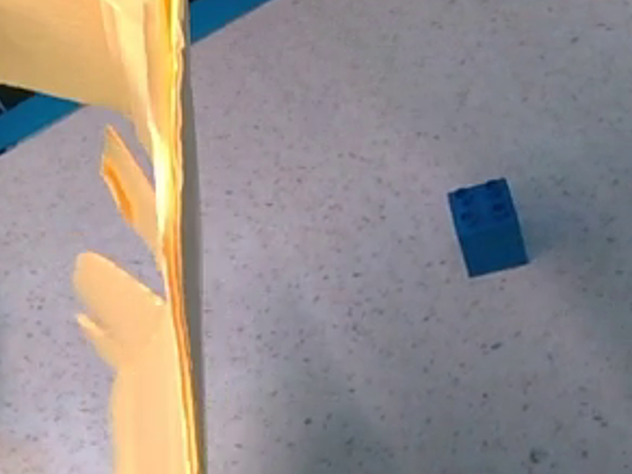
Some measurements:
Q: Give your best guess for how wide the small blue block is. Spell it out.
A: three centimetres
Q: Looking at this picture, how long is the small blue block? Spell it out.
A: five centimetres
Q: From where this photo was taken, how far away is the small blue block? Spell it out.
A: forty-four centimetres
